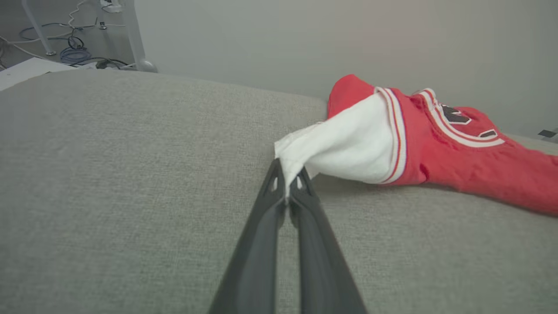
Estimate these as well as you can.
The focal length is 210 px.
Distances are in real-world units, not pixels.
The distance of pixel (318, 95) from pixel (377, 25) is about 18.7 cm.
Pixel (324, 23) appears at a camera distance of 42.0 cm.
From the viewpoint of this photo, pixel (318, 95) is 52.8 cm away.
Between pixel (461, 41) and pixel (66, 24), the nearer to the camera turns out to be pixel (461, 41).
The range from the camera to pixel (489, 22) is 40.0 cm.
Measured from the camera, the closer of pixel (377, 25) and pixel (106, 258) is pixel (106, 258).
